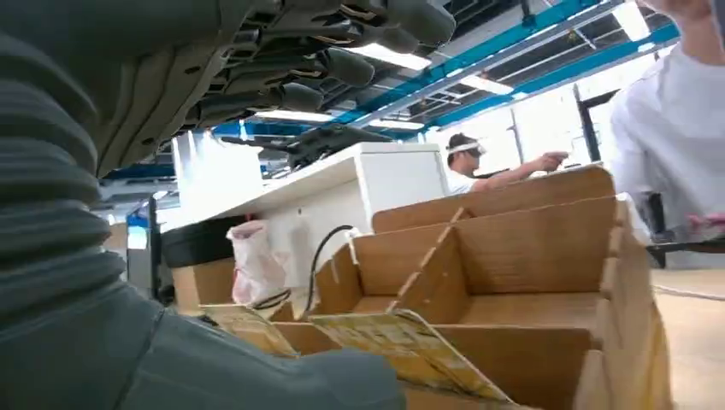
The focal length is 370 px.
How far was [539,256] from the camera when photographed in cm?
21.2

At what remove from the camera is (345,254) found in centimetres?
29.4

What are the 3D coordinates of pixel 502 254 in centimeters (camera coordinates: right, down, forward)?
(8.0, 2.6, 22.5)

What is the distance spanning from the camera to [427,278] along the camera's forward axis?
8.34 inches

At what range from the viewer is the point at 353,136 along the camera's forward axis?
1.974 feet

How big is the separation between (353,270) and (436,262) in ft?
0.309

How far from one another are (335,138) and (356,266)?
35.4 cm

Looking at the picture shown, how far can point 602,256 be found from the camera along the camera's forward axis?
19.3 centimetres

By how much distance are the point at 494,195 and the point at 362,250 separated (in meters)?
0.109

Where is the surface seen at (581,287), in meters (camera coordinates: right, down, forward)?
(0.116, 0.042, 0.202)

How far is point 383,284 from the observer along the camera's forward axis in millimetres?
285

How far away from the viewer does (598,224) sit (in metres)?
0.191

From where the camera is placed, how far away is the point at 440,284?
219mm

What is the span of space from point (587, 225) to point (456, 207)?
0.087m

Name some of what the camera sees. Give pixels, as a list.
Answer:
- cards (402, 342)
